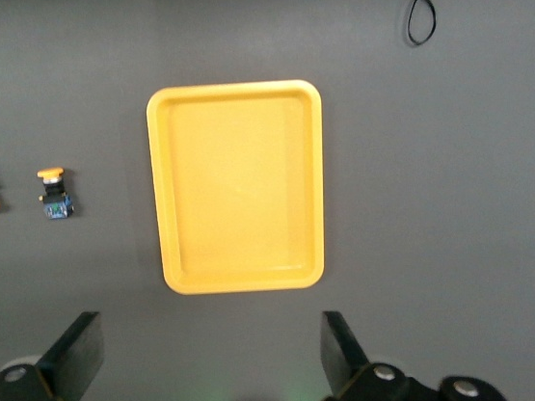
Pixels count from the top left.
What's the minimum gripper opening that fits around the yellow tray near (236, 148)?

I'd estimate 26.3 cm.

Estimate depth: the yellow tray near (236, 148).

It's roughly 60.5 cm from the lens.

